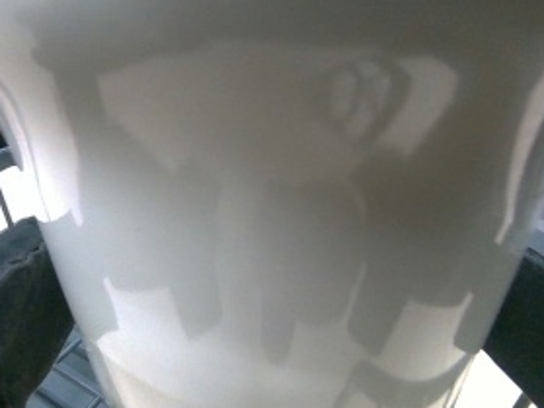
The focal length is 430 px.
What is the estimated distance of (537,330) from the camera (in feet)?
0.247

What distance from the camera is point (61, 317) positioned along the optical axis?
79mm

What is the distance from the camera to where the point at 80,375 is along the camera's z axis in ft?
0.636

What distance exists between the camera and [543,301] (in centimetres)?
7.4

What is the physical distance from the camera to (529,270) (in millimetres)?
75

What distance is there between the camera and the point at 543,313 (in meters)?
0.074

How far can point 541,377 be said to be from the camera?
76 mm

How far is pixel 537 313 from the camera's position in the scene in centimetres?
7.5
